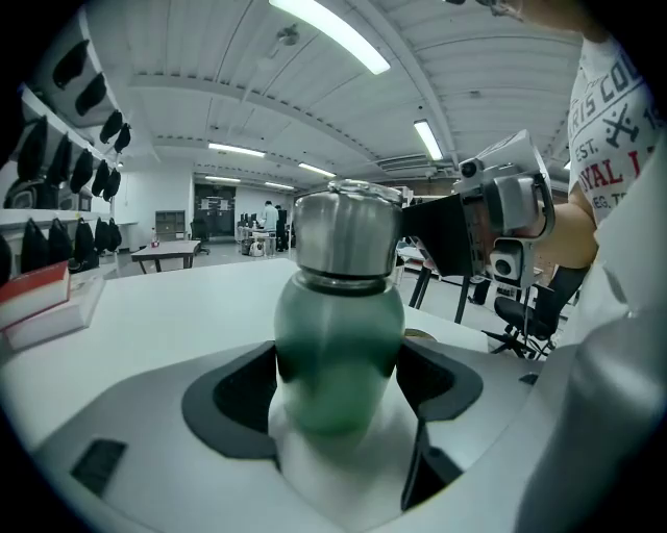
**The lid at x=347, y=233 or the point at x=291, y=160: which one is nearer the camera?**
lid at x=347, y=233

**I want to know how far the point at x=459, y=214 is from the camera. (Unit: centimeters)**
12.7

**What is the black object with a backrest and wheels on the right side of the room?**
An office chair

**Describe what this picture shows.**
A gripper holds a green bottle with a metallic top over a white table in a large workshop-like room, with a person in a printed white shirt at the right.

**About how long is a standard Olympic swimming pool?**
An Olympic swimming pool is 50 metres long.

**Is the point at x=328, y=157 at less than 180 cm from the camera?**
No

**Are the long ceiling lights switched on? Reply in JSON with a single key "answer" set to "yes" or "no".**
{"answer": "yes"}

